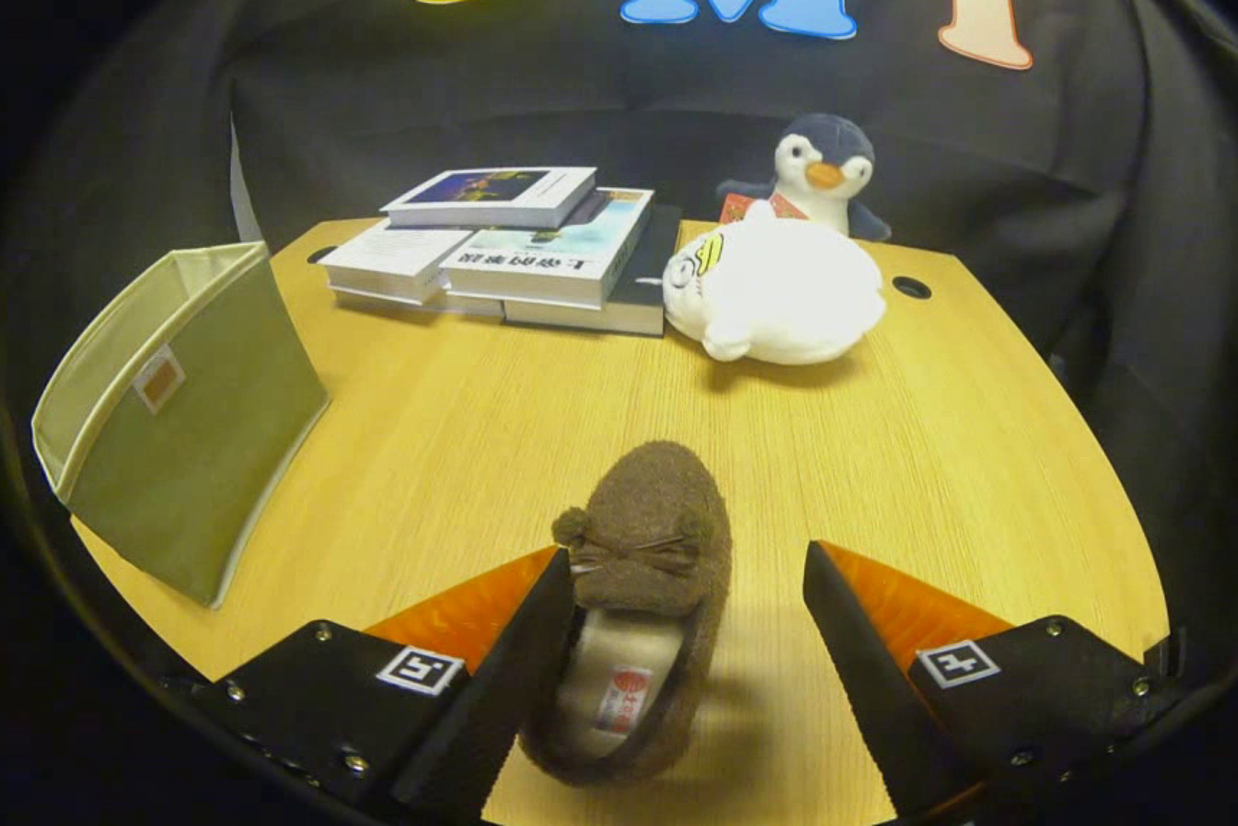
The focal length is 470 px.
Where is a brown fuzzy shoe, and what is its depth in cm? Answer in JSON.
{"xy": [647, 538], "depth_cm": 20.2}
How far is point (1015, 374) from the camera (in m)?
0.416
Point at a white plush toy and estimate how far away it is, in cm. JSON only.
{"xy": [768, 283], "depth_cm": 36.6}
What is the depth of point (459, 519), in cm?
27.6
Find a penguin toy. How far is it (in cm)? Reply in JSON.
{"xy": [826, 153], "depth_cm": 40.1}
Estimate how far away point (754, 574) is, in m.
0.264
